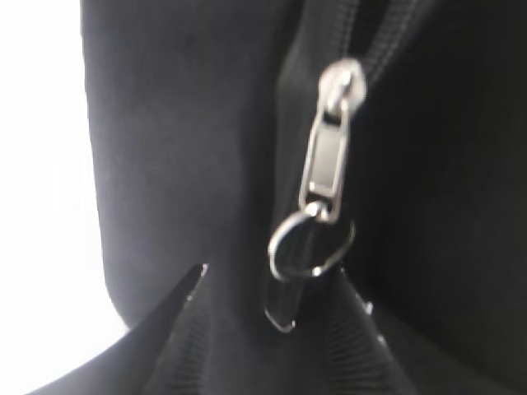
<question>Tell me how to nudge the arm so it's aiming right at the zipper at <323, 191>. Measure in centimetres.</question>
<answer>right: 1.1 cm, then up: 4.0 cm</answer>
